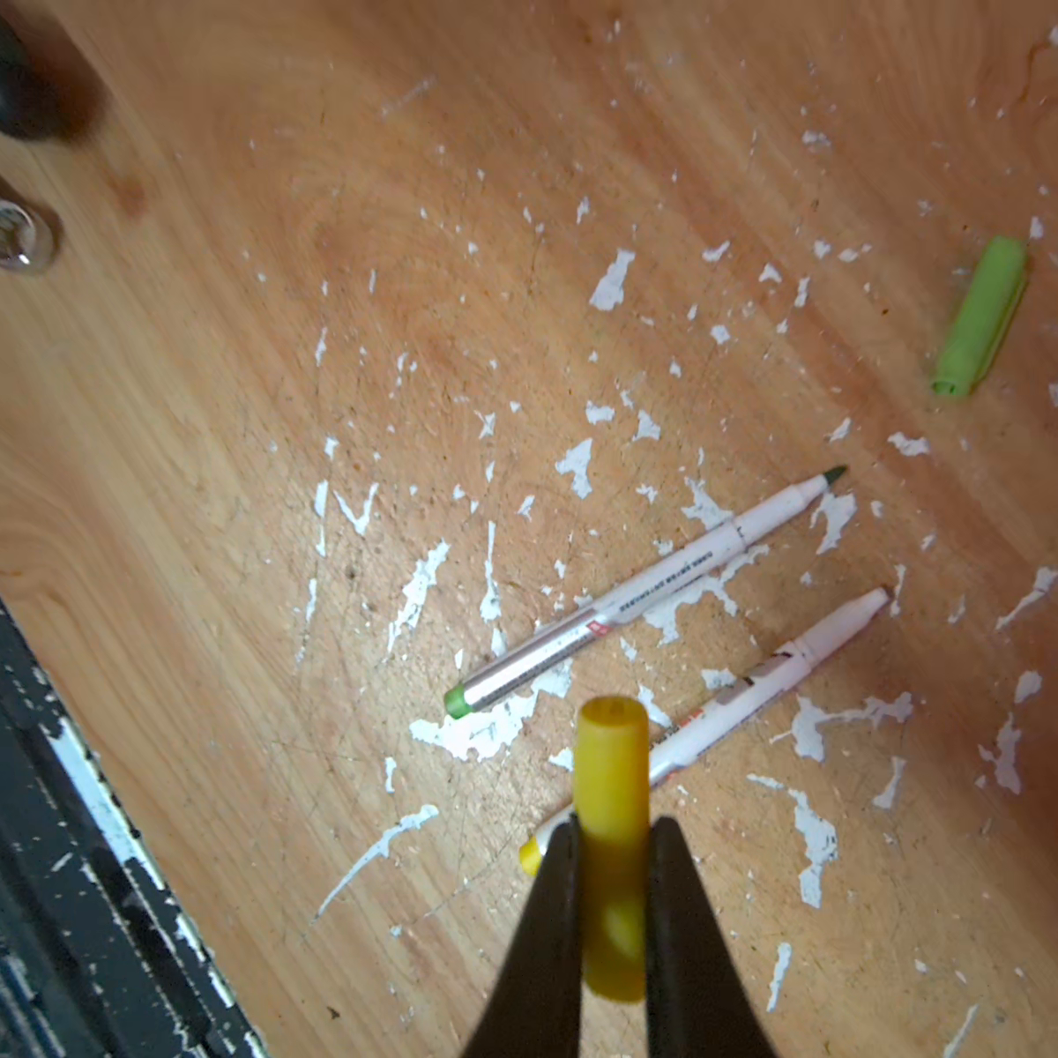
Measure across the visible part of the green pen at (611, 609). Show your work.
Actual span ≈ 13.6 cm
Opposite edges: (446, 710), (843, 470)
Apparent span = √((843 − 446)² + (710 − 470)²) = 464 px
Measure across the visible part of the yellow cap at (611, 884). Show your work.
Actual span ≈ 4.4 cm
Opposite edges: (611, 696), (611, 1002)
Apparent span = 1002 − 696 = 306 px
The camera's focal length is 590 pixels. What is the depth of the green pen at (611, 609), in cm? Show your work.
Distance from the camera = focal length × actual span / apparent span = 590 × 13.6 / 464 = 17.3 cm
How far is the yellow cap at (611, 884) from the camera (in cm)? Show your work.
Distance from the camera = focal length × actual span / apparent span = 590 × 4.4 / 306 = 8.5 cm
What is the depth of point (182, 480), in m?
0.20
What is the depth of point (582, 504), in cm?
18.8
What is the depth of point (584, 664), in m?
0.18
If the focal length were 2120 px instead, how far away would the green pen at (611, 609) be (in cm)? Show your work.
Distance from the camera = focal length × actual span / apparent span = 2120 × 13.6 / 464 = 62.1 cm
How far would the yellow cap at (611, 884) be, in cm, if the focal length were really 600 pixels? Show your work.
Distance from the camera = focal length × actual span / apparent span = 600 × 4.4 / 306 = 8.6 cm
